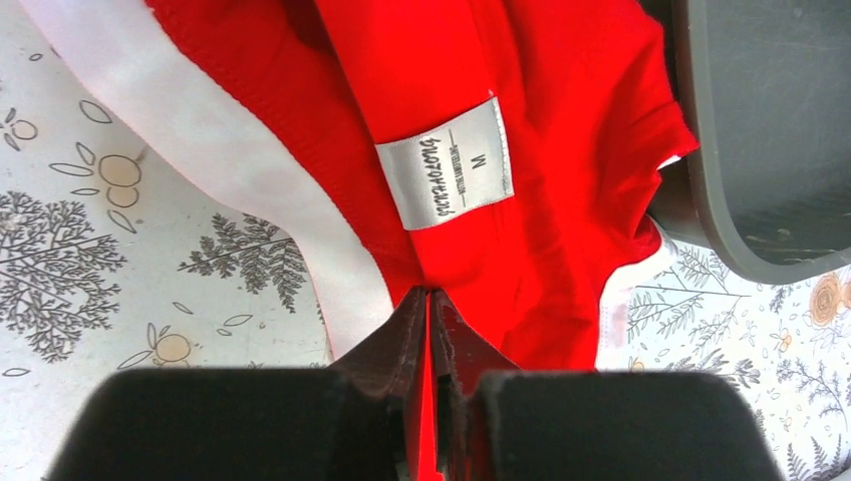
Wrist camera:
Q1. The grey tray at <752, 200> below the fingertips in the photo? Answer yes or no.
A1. no

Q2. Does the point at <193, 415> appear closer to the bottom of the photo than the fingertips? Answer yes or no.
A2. yes

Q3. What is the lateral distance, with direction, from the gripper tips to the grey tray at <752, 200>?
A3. right 194 millimeters

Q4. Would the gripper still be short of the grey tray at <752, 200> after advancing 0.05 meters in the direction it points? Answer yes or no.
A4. yes

